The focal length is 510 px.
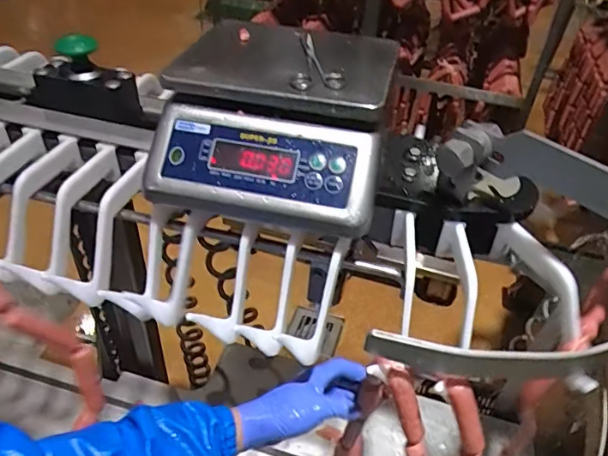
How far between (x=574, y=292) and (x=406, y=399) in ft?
0.638

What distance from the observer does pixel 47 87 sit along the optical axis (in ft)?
2.040

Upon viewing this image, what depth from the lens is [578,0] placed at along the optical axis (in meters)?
2.097

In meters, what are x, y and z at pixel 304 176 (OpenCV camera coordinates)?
(0.001, -0.049, 0.480)

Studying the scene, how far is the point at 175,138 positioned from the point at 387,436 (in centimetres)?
70.5

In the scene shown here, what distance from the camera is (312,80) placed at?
1.630ft

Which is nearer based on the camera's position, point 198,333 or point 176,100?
point 176,100

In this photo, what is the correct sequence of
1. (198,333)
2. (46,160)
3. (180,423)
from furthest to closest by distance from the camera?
(198,333) → (46,160) → (180,423)

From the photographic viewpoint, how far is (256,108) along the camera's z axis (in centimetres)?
49.4

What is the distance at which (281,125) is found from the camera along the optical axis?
50.0cm

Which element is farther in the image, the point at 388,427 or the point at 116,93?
the point at 388,427

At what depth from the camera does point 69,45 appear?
0.583 m

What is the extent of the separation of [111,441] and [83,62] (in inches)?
16.73

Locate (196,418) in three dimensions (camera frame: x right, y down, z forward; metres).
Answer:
(-0.103, 0.184, 0.491)

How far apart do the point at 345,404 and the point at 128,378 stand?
1.975 feet

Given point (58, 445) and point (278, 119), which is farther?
point (278, 119)

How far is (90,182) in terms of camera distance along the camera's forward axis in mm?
599

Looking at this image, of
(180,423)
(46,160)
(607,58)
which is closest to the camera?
(180,423)

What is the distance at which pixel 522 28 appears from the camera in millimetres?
1778

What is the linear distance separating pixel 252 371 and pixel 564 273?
682 mm

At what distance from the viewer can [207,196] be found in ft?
1.605

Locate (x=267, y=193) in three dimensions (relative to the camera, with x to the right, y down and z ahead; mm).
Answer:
(-35, -33, 478)

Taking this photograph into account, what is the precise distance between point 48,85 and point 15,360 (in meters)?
0.617
